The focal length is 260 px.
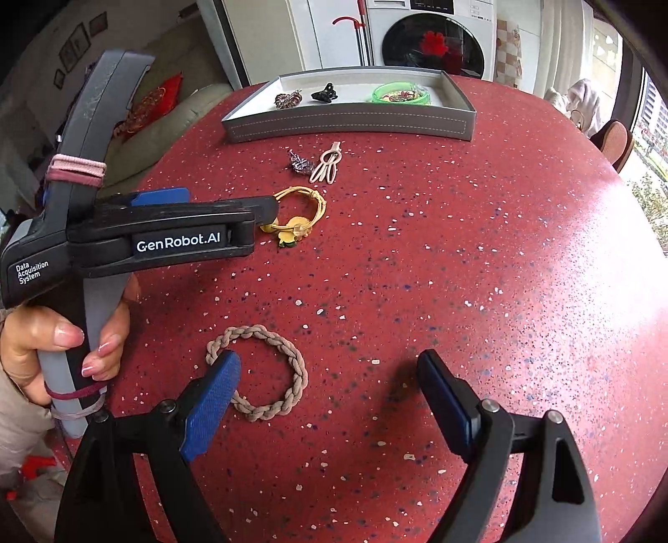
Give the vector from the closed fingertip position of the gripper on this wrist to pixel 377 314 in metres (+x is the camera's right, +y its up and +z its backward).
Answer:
(0.026, 0.021, -0.008)

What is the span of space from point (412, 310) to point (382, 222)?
6.8cm

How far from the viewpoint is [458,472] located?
0.286 feet

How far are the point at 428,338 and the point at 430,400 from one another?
1.54 inches

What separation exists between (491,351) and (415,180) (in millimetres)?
142

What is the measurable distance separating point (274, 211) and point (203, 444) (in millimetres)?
139

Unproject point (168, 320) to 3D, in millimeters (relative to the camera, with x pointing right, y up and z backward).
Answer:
(-114, -25, -159)

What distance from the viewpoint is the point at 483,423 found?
62 millimetres

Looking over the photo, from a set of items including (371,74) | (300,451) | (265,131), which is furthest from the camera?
(371,74)

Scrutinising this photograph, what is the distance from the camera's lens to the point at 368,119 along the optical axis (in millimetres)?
223

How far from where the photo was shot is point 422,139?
0.722ft

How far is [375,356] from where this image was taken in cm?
12.6

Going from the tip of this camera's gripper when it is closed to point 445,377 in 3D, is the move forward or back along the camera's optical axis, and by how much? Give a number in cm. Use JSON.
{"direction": "back", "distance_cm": 4.3}

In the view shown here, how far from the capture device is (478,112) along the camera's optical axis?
0.253 m

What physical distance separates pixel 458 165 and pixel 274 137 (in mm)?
206

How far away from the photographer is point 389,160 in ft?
0.675

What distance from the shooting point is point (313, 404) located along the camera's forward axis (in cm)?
11.9

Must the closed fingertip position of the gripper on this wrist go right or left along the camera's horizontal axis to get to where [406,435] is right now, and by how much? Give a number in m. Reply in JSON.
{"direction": "right", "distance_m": 0.037}

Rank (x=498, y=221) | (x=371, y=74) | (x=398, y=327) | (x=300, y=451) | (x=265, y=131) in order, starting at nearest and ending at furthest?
(x=300, y=451) < (x=398, y=327) < (x=498, y=221) < (x=265, y=131) < (x=371, y=74)

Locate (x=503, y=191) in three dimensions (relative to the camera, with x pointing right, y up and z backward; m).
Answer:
(0.150, 0.080, -0.170)

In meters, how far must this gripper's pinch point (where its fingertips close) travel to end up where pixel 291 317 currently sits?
0.032

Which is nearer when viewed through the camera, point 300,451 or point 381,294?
point 300,451

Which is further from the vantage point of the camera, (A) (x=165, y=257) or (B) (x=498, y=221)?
(B) (x=498, y=221)

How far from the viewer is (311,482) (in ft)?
0.321

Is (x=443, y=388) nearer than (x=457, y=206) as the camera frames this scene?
Yes

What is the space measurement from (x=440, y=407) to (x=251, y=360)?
0.100m

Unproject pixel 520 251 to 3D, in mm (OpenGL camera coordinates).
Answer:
(135, 24, -140)
